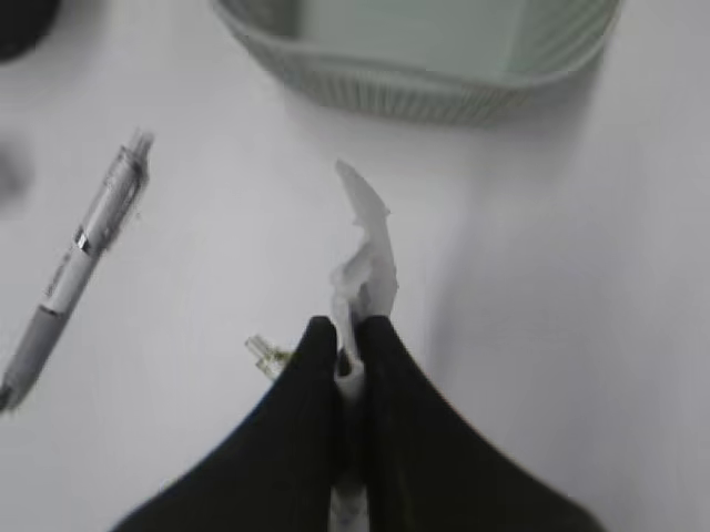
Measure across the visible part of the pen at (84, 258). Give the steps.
Physical span ≈ 14.9 cm
Edge pixels: (6, 409), (150, 134)
Span in the image = √((150 - 6)² + (409 - 134)²) = 310 px
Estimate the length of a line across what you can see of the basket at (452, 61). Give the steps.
Physical span ≈ 15.9 cm
Edge pixels: (259, 61), (589, 61)
Span in the image = 589 - 259 = 330 px
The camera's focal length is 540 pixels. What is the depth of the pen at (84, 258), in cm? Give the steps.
Depth = focal length · physical span / span in the image = 540 · 14.9 / 310 = 26.0 cm
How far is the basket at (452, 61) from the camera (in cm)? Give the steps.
Depth = focal length · physical span / span in the image = 540 · 15.9 / 330 = 26.0 cm
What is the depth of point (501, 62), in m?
0.268
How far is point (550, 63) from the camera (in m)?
0.266
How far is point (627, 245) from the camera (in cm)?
26.7
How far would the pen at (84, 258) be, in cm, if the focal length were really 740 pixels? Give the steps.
Depth = focal length · physical span / span in the image = 740 · 14.9 / 310 = 35.6 cm
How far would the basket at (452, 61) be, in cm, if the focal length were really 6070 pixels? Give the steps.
Depth = focal length · physical span / span in the image = 6070 · 15.9 / 330 = 292.5 cm
